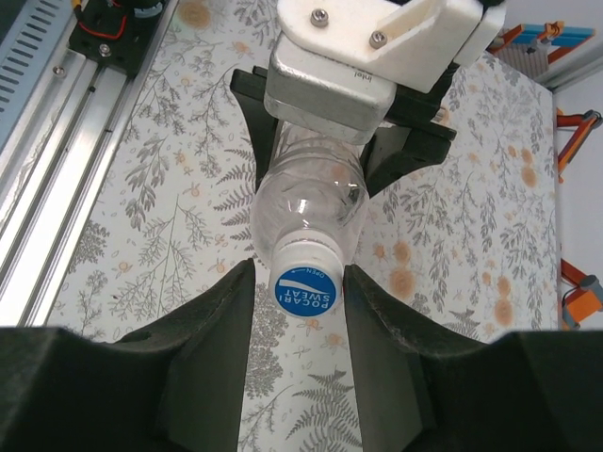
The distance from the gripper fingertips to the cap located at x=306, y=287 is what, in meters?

0.007

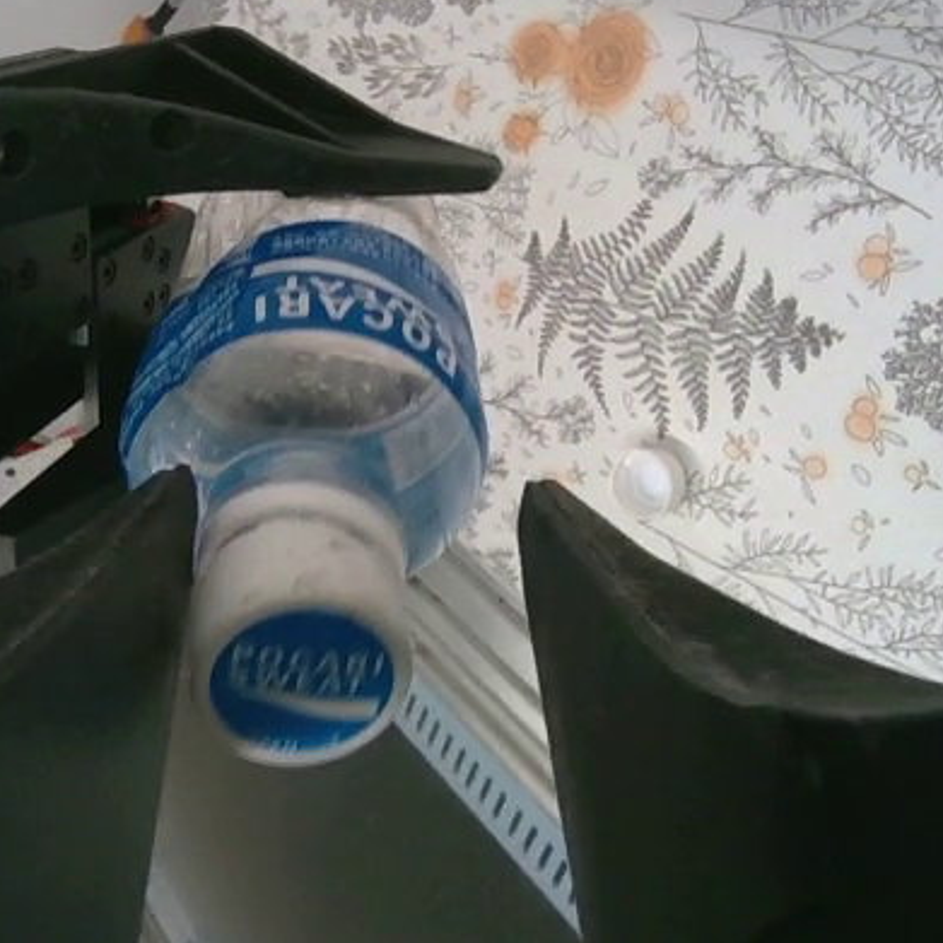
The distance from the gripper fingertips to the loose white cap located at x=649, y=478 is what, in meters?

0.301

